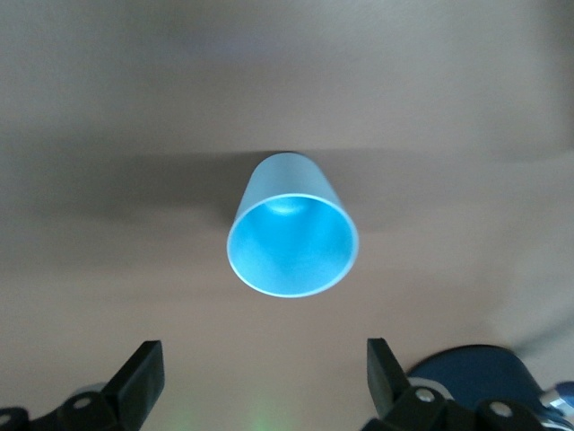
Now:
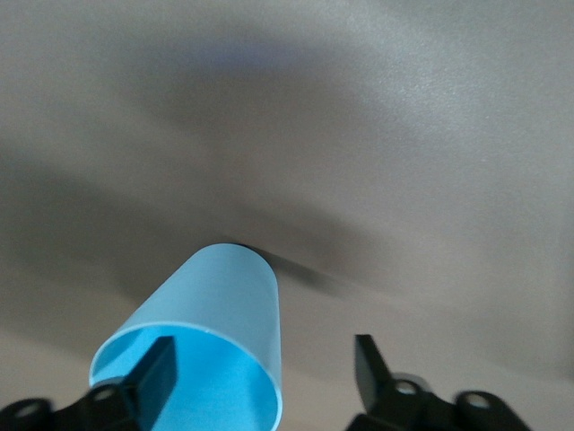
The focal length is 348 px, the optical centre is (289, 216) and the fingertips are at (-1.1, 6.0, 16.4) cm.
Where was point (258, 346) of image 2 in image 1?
[326, 195]
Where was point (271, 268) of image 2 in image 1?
[310, 159]
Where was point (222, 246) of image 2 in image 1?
[270, 158]
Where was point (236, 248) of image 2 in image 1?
[281, 154]
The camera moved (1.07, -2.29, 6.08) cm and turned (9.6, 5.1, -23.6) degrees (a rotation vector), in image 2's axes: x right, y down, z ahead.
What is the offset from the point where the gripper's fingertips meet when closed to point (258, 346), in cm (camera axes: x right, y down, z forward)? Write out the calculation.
Same point in image 1: (326, 195)
Lens distortion: small
With the camera's turn undone = (326, 195) rotated by (-9.6, -5.1, 23.6) degrees = (289, 262)
Shift in y = 262 - 346 = -84 px
Pixels from centre = 262 - 216 = 46 px
Depth = (focal length * move down - pixels from centre * move ahead) / shift = (348 * (-2.29) - 46 * 6.08) / (-84) = (-796.92 - 279.68) / (-84) = -1076.6 / (-84) = 12.8 cm
Right of the camera = (x - centre x) * depth / focal length = (258 - 289) * 12.8 / 348 = -1.1 cm
Down from the camera = (y - centre y) * depth / focal length = (346 - 216) * 12.8 / 348 = 4.8 cm
From the fingertips = (right, down, depth) - fingertips = (-1.1, 4.8, 12.8) - (-1.1, 6.0, 16.4) = (0.0, -1.2, -3.6) cm
Between the fingers? maybe
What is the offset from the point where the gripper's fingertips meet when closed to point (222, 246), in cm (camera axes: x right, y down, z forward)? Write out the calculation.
Same point in image 1: (270, 158)
Lens distortion: small
With the camera's turn undone = (270, 158) rotated by (-9.6, -5.1, 23.6) degrees = (253, 206)
Shift in y = 206 - 246 = -40 px
Pixels from centre = 206 - 216 = -10 px
Depth = (focal length * move down - pixels from centre * move ahead) / shift = (348 * (-2.29) - (-10) * 6.08) / (-40) = (-796.92 - (-60.8)) / (-40) = -736.12 / (-40) = 18.4 cm
Right of the camera = (x - centre x) * depth / focal length = (222 - 289) * 18.4 / 348 = -3.5 cm
Down from the camera = (y - centre y) * depth / focal length = (246 - 216) * 18.4 / 348 = 1.6 cm
From the fingertips = (right, down, depth) - fingertips = (-3.5, 1.6, 18.4) - (-1.1, 6.0, 16.4) = (-2.4, -4.4, 2.0) cm
Between the fingers? no
